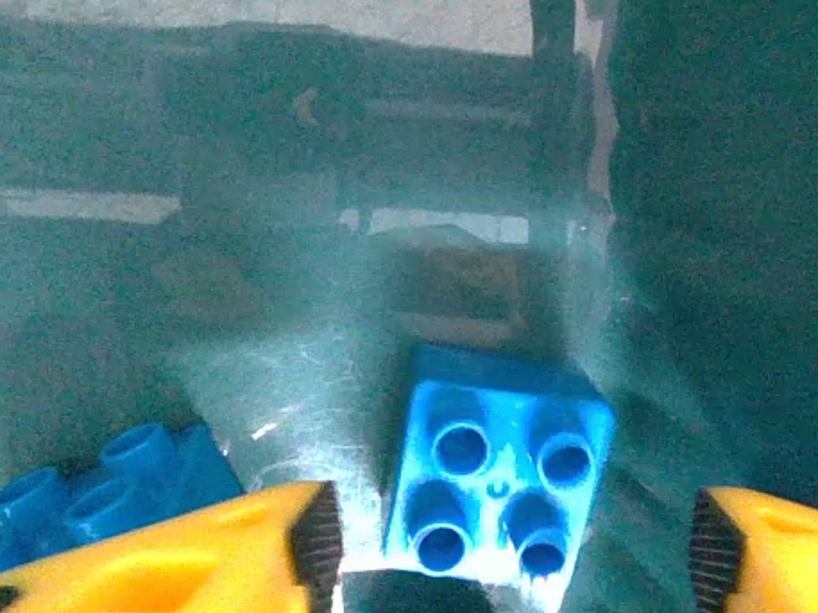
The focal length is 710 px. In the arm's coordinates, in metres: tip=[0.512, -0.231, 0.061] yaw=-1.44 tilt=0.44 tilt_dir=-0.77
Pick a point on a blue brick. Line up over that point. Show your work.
Blue brick: pixel (496, 454)
Where the gripper would land: (477, 462)
Error right in the picture ~ 0.003 m
Error up in the picture ~ 0.000 m
Picture right, in the arm's axes = (cos(yaw), sin(yaw)) = (cos(-1.44), sin(-1.44)) = (0.130, -0.991)
Picture up, in the arm's axes = (-sin(yaw), cos(yaw)) = (0.991, 0.130)
Move = error right * picture right + error up * picture up = 0.003 * (0.130, -0.991) + 0.000 * (0.991, 0.130) = (0.000, -0.003) m
Target = tip + move = (0.512, -0.231) + (0.000, -0.003) = (0.512, -0.234) m
Distance to move = sqrt(0.000**2 + (-0.003)**2) = 0.003 m
Lined up before moving (within 0.02 m)? 0.003 < 0.02, so yes
